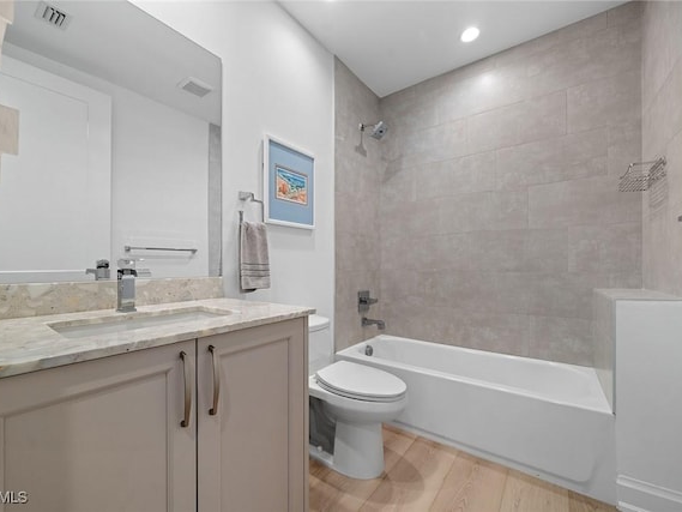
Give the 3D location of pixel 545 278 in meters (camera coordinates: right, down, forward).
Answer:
(1.40, 0.16, 2.18)

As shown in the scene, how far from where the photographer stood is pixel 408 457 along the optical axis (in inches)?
69.5

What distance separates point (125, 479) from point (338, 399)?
3.35ft

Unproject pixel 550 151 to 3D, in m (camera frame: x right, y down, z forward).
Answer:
(1.42, -0.71, 2.16)

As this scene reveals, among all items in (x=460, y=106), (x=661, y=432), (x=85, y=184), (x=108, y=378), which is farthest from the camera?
(x=460, y=106)

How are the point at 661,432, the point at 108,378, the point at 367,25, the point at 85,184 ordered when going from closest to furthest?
the point at 108,378
the point at 85,184
the point at 661,432
the point at 367,25

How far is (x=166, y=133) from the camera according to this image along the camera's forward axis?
132 cm

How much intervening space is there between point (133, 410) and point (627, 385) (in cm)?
192

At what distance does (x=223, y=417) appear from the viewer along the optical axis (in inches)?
33.6

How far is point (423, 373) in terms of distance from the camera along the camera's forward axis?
1.95 meters

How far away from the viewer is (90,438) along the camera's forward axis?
2.00ft

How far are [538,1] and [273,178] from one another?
1.92 meters

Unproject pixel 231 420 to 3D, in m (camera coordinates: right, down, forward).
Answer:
(-0.32, 0.47, 0.88)

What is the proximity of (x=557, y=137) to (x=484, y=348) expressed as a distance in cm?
156

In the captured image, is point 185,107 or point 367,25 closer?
point 185,107

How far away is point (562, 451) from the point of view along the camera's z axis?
157 centimetres

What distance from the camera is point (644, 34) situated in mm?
1879

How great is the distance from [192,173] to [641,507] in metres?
2.50

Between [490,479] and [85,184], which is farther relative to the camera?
[490,479]

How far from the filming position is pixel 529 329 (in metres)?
2.23

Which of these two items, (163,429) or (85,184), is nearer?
(163,429)

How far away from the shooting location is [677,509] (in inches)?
53.5

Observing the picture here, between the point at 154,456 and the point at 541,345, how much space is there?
2.34 m
